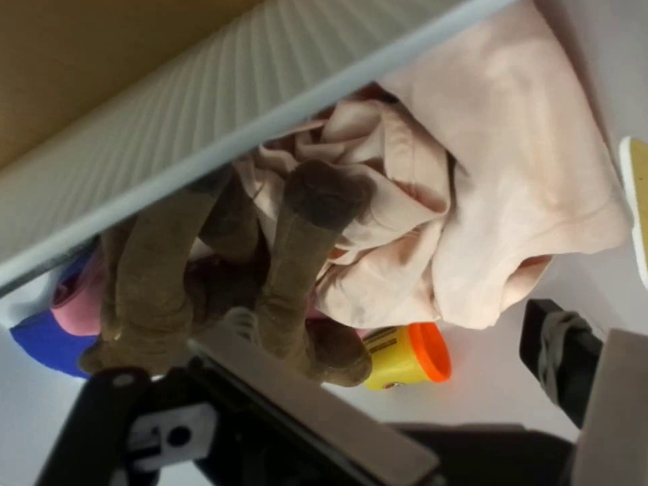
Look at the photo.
- How far into the scene is the point at (505, 453), counting from the camera (mm)? A rough figure will do. Just the number.
= 89
- Given the point at (35, 412) and the point at (192, 449), return the one closer to the camera.
= point at (192, 449)
- Is the point at (250, 20) further away from the camera than the point at (633, 408)?
= yes
